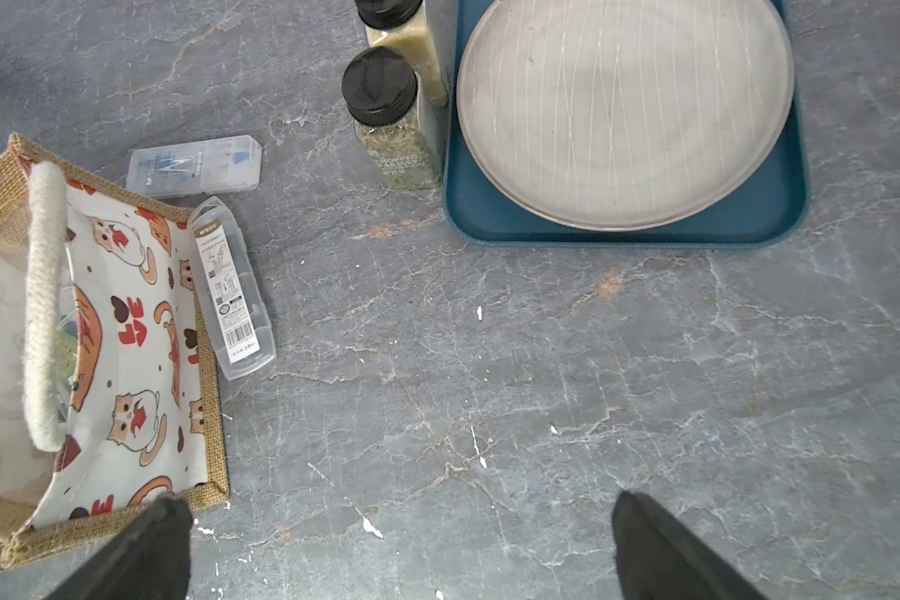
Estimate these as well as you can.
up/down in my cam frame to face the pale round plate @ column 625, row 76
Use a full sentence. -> Per the wrist feed, pointing the jaws at the pale round plate needs a move up.
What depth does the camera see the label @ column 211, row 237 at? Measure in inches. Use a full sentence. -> The distance from the camera to the label @ column 211, row 237 is 15 in.
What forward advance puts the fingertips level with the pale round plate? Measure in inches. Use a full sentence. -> Moving straight along its axis, the tool tip reaches the level of the pale round plate after 11 in.
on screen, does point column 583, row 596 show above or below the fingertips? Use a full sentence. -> In the camera image, point column 583, row 596 is below the fingertips.
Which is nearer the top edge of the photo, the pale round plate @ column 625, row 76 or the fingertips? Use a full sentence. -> The pale round plate @ column 625, row 76 is nearer the top of the photo than the fingertips.
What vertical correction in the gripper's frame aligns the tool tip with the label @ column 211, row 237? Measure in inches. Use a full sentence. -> The up/down offset of the label @ column 211, row 237 from the tool axis, in the end effector's frame, is 3 in down.
